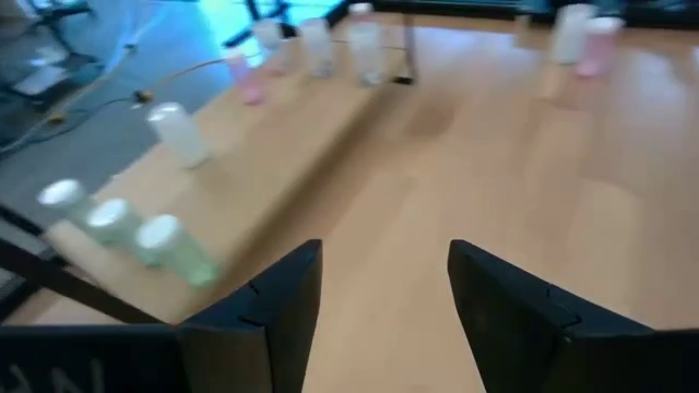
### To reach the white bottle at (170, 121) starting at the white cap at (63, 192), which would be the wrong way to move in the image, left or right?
left

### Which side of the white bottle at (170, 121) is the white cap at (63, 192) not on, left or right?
right

